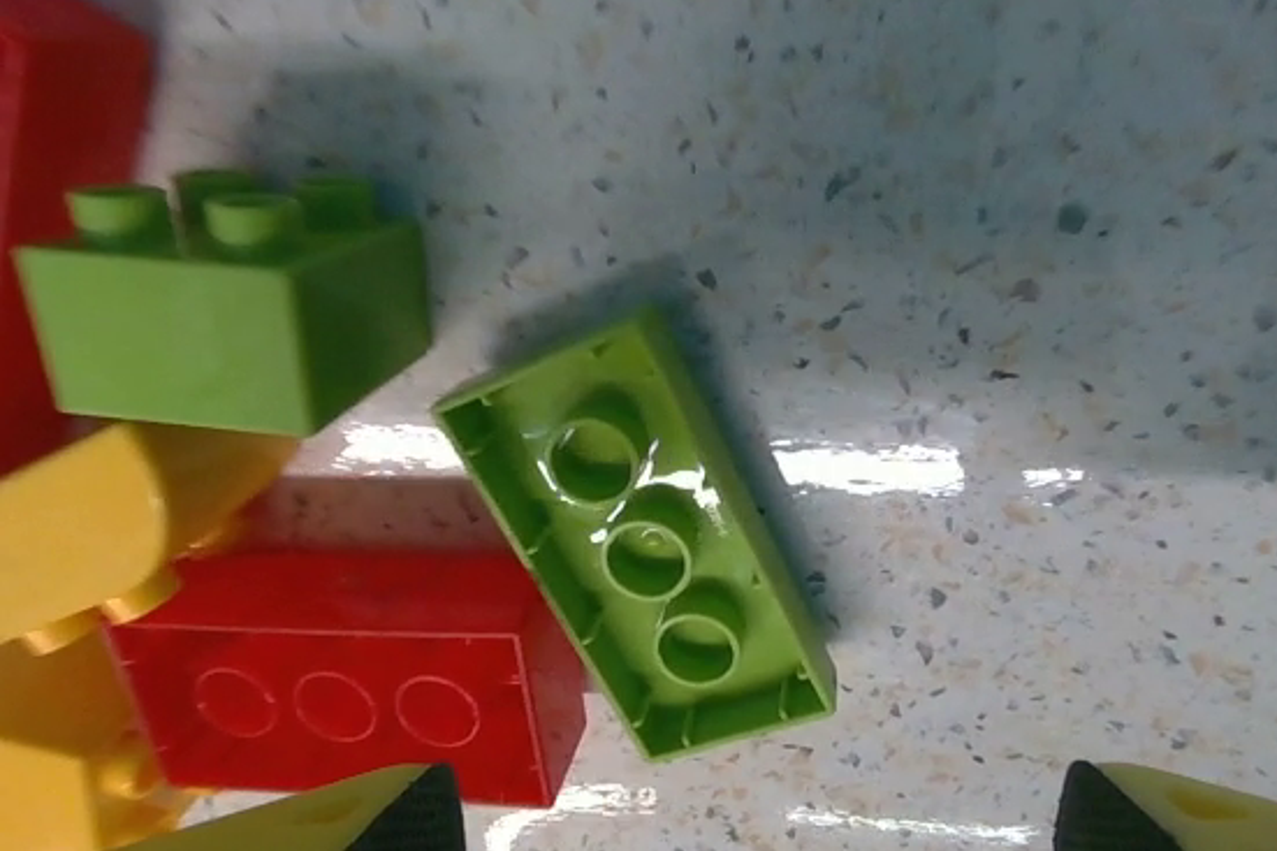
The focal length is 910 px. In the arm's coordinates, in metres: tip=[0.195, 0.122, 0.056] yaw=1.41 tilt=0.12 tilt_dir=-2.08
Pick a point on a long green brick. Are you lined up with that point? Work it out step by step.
Long green brick: at (638, 532)
Spot straight below the gripper: (788, 602)
Error right in the picture ≈ -0.022 m
Error up in the picture ≈ 0.010 m
Picture right, in the arm's axes = (cos(yaw), sin(yaw)) = (cos(1.41), sin(1.41)) = (0.160, 0.987)
Picture up, in the arm's axes = (-sin(yaw), cos(yaw)) = (-0.987, 0.160)
Move = error right × picture right + error up × picture up = -0.022 × (0.160, 0.987) + 0.010 × (-0.987, 0.160) = (-0.013, -0.020) m
New position = tip + move = (0.195, 0.122) + (-0.013, -0.020) = (0.182, 0.102) m
Distance to move = √((-0.013)² + (-0.020)²) = 0.024 m
Lined up (within 0.02 m)? 0.024 ≥ 0.02, so no
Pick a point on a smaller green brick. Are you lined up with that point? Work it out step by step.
Smaller green brick: at (232, 335)
Spot straight below the gripper: (788, 602)
Error right in the picture ≈ -0.059 m
Error up in the picture ≈ 0.044 m
Picture right, in the arm's axes = (cos(yaw), sin(yaw)) = (cos(1.41), sin(1.41)) = (0.160, 0.987)
Picture up, in the arm's axes = (-sin(yaw), cos(yaw)) = (-0.987, 0.160)
Move = error right × picture right + error up × picture up = -0.059 × (0.160, 0.987) + 0.044 × (-0.987, 0.160) = (-0.053, -0.051) m
New position = tip + move = (0.195, 0.122) + (-0.053, -0.051) = (0.142, 0.071) m
Distance to move = √((-0.053)² + (-0.051)²) = 0.074 m
Lined up (within 0.02 m)? 0.074 ≥ 0.02, so no
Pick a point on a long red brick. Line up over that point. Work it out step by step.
Long red brick: at (337, 706)
Spot straight below the gripper: (788, 602)
Error right in the picture ≈ -0.065 m
Error up in the picture ≈ -0.015 m
Picture right, in the arm's axes = (cos(yaw), sin(yaw)) = (cos(1.41), sin(1.41)) = (0.160, 0.987)
Picture up, in the arm's axes = (-sin(yaw), cos(yaw)) = (-0.987, 0.160)
Move = error right × picture right + error up × picture up = -0.065 × (0.160, 0.987) + (-0.015) × (-0.987, 0.160) = (0.004, -0.067) m
New position = tip + move = (0.195, 0.122) + (0.004, -0.067) = (0.199, 0.055) m
Distance to move = √(0.004² + (-0.067)²) = 0.067 m
Lined up to begin with (within 0.02 m)? 0.067 ≥ 0.02, so no
